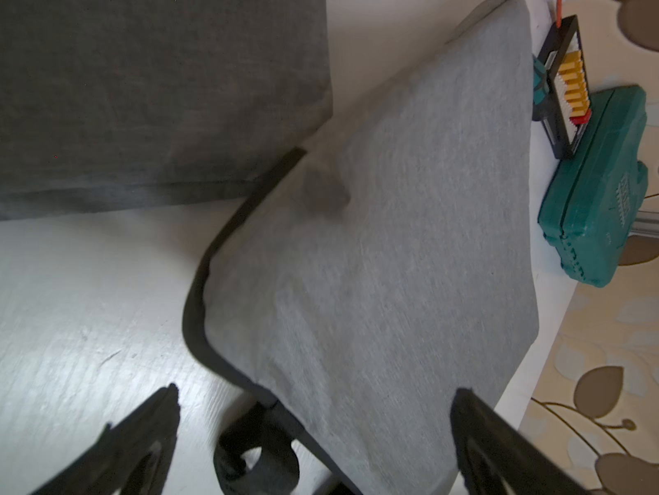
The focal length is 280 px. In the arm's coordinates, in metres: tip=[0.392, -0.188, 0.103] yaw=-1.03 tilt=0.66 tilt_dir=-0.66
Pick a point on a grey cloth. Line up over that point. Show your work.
Grey cloth: at (89, 105)
Going straight down, the gripper lands at: (258, 340)
Error right in the picture ≈ -0.050 m
Error up in the picture ≈ 0.090 m
Picture right, in the arm's axes = (cos(yaw), sin(yaw)) = (cos(-1.03), sin(-1.03)) = (0.515, -0.857)
Picture up, in the arm's axes = (-sin(yaw), cos(yaw)) = (0.857, 0.515)
Move = error right × picture right + error up × picture up = -0.050 × (0.515, -0.857) + 0.090 × (0.857, 0.515) = (0.051, 0.089) m
New position = tip + move = (0.392, -0.188) + (0.051, 0.089) = (0.443, -0.099) m
Length of the move = √(0.051² + 0.089²) = 0.103 m
Already lined up (within 0.02 m)? 0.103 ≥ 0.02, so no
